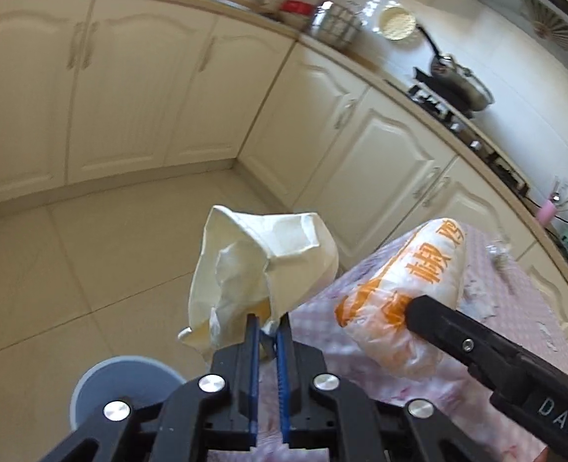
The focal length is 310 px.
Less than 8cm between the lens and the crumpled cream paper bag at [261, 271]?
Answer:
no
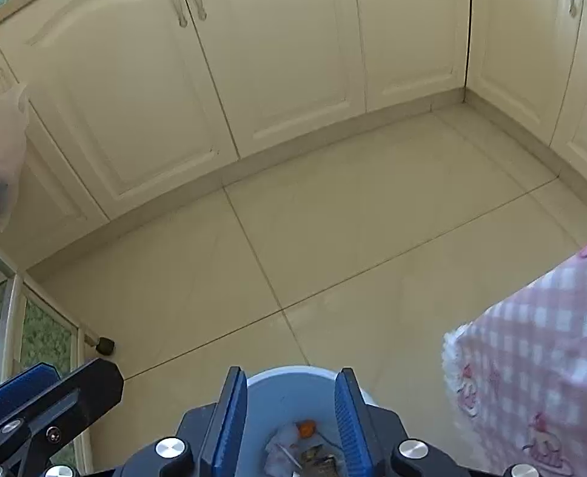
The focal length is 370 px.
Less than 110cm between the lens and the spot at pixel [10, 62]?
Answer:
yes
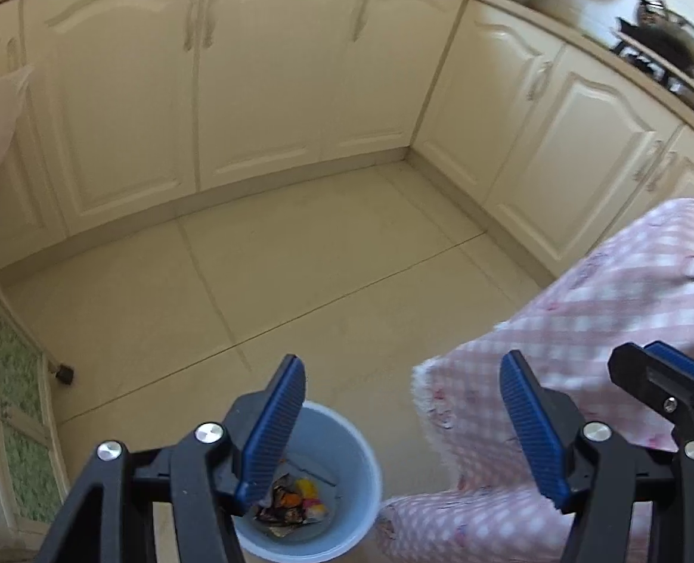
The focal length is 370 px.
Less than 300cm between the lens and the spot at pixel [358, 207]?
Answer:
yes
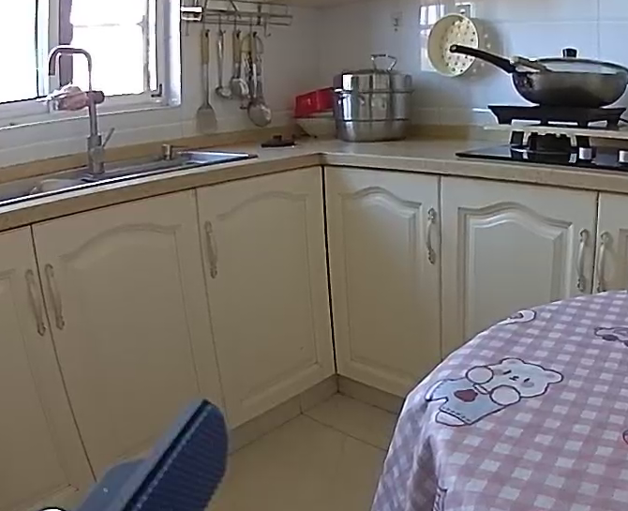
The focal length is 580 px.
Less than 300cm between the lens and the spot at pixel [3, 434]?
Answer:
yes
